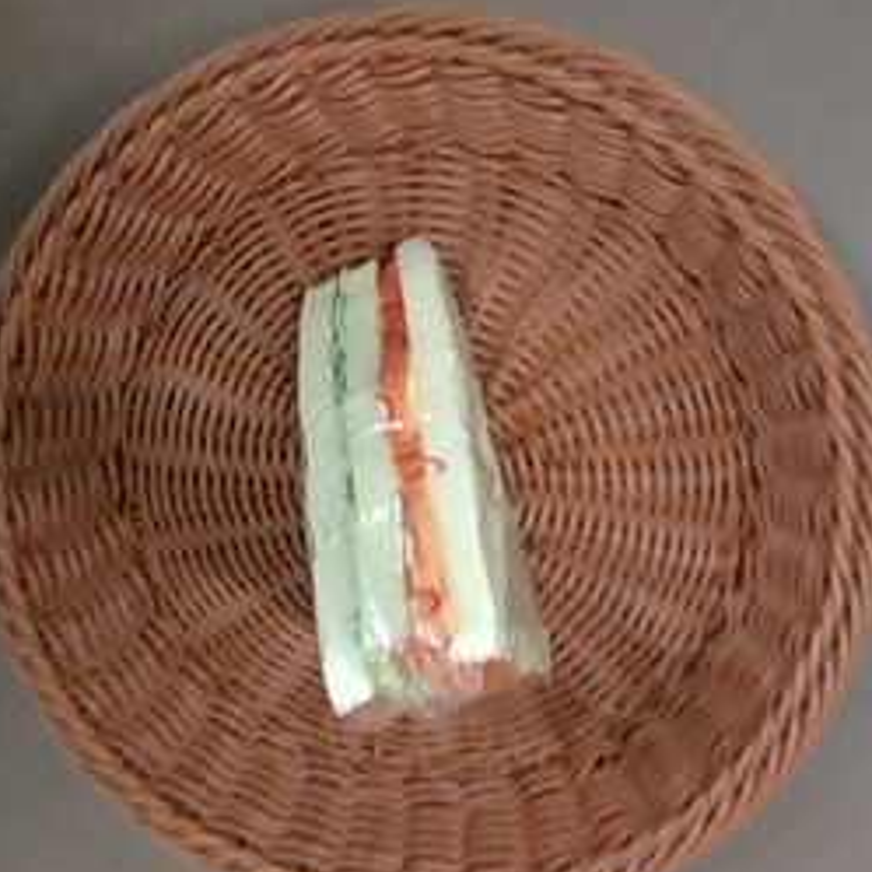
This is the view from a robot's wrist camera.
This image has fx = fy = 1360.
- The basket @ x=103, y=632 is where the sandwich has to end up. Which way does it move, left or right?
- left
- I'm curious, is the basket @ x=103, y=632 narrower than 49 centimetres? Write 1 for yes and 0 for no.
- 1
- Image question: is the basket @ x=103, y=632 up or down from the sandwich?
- down
